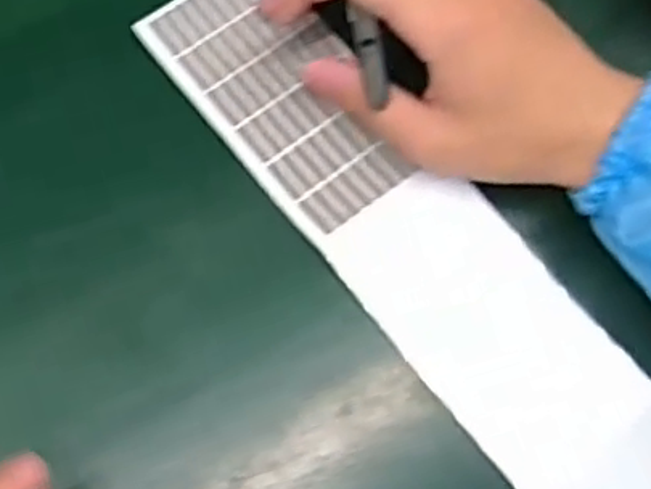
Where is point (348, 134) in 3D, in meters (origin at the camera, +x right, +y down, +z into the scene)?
(0.008, -0.047, 0.395)

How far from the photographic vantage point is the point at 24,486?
0.25 m

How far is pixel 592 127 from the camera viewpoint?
361 mm

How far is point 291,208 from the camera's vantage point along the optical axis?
1.250ft

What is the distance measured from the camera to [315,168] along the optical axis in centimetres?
38.9

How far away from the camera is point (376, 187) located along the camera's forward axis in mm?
387

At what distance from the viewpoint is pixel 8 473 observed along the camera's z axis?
0.826ft

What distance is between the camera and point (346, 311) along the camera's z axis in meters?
0.36

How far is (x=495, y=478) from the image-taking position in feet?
1.14

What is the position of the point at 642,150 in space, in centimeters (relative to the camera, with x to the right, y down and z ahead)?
(11.6, -3.4, 35.3)

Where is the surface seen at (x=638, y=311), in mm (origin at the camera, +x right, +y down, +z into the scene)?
(125, 28, 379)

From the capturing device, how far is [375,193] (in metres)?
0.39
